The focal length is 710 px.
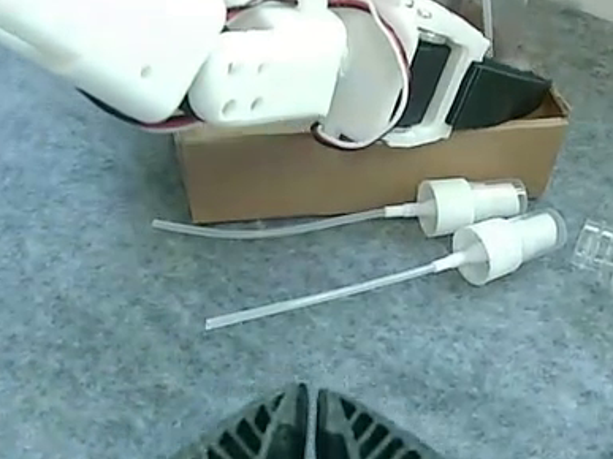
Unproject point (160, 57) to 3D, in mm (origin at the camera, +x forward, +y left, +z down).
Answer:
(179, 35, -42)

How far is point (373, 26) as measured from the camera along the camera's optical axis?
216 millimetres

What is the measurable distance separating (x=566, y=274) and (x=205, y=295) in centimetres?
13.9

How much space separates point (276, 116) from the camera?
0.683ft

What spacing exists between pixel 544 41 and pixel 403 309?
0.24 m

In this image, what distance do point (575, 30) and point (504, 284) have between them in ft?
0.76

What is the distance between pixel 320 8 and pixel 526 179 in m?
0.13

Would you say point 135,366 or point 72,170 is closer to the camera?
point 135,366

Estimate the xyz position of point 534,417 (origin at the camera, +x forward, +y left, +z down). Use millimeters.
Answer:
(222, -73, 60)

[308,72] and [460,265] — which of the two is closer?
[308,72]

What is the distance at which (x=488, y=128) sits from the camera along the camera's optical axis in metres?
0.28

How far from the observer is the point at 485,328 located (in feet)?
0.82

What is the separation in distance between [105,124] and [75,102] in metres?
0.03

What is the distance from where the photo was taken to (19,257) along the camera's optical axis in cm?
28.1

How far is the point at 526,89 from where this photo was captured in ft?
0.89

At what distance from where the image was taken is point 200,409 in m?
0.23

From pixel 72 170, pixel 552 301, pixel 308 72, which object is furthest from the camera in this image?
pixel 72 170

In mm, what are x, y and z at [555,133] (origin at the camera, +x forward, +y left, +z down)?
(282, -100, -39)

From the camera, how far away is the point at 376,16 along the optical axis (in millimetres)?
217

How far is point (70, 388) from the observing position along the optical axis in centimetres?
23.4

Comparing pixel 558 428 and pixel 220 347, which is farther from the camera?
pixel 220 347

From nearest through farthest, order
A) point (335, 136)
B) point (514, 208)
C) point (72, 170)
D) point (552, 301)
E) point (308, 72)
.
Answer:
point (308, 72) → point (335, 136) → point (552, 301) → point (514, 208) → point (72, 170)

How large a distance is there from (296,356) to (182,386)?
3.9 cm
